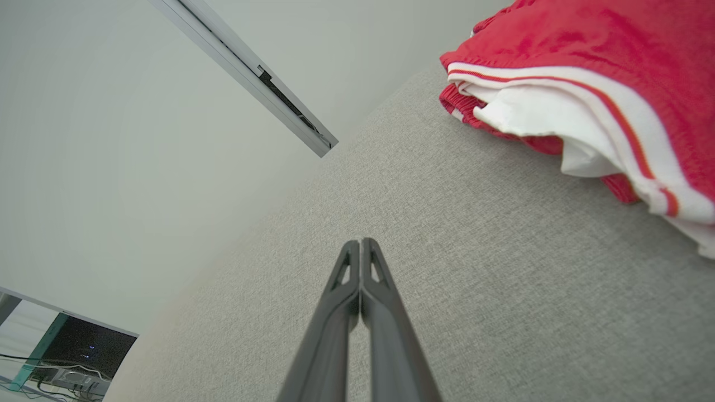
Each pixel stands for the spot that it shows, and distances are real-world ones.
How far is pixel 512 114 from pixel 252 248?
354 millimetres

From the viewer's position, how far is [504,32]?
0.179m

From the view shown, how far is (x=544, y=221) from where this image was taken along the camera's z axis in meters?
0.147

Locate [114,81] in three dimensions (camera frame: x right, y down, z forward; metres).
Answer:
(-0.522, -0.303, 0.574)

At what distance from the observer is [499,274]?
0.147 meters

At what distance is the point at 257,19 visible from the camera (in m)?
0.559

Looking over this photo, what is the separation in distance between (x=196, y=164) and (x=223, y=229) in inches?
8.23

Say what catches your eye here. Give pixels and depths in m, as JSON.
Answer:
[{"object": "garment", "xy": [587, 72], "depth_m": 0.119}]

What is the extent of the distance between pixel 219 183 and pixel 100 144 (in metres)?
0.273

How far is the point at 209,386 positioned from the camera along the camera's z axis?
263mm

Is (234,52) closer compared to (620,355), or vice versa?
(620,355)

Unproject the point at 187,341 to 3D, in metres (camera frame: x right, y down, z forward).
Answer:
(-0.228, 0.163, 0.367)

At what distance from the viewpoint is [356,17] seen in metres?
0.585

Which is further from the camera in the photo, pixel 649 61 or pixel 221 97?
pixel 221 97

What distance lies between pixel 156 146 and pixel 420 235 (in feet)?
2.417

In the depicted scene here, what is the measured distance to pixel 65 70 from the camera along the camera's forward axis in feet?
1.775

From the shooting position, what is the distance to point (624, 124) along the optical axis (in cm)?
10.3
